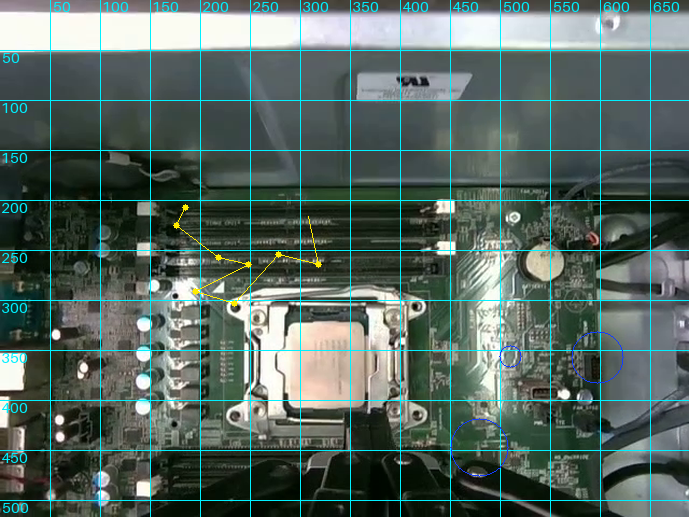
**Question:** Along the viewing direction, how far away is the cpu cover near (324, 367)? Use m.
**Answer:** 0.213

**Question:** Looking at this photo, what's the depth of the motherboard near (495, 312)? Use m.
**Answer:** 0.224

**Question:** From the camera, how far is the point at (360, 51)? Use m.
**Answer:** 0.079

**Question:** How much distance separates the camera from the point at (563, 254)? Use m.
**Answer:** 0.225

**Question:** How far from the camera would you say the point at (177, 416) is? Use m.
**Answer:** 0.218

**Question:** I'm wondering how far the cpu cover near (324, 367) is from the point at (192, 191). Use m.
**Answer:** 0.115

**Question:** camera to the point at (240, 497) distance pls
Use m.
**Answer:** 0.093

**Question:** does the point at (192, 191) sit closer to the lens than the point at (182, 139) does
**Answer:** No

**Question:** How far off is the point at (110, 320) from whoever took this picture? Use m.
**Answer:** 0.221

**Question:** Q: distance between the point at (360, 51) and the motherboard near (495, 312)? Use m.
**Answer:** 0.176

